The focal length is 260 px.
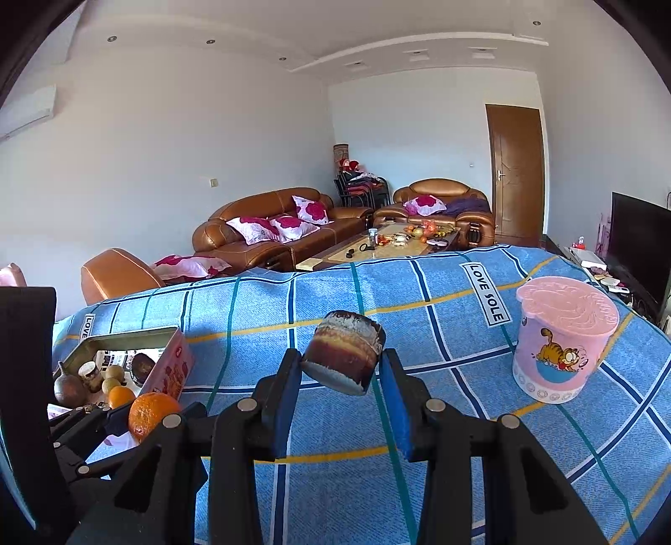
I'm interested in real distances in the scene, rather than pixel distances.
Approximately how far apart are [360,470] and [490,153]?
423.7 centimetres

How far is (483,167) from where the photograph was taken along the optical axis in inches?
123.53

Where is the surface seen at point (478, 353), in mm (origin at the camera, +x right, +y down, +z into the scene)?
(145, 67, 233)

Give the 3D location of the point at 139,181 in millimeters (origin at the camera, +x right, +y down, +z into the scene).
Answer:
(-1791, -967, 1655)

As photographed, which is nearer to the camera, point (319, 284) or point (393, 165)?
point (319, 284)

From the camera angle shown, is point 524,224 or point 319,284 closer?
point 319,284

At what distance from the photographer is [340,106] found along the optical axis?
3.719 meters

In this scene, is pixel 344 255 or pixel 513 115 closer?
pixel 344 255

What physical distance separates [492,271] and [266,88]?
3.708 m

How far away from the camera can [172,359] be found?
22.1 cm

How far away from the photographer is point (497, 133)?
110.90 inches

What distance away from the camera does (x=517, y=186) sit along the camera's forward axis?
301.1 cm

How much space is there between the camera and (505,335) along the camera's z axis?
23.9 centimetres

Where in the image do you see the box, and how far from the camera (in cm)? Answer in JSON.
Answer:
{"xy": [168, 369], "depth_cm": 20.9}

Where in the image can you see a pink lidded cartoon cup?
(562, 338)

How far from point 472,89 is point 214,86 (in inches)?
141.87

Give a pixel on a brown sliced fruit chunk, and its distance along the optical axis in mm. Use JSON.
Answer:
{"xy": [343, 356], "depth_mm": 103}

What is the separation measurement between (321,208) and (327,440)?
3140mm

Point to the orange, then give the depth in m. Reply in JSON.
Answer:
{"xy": [152, 414], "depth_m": 0.118}

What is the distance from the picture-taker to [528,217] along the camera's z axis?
3.105 meters

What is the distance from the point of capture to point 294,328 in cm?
28.1
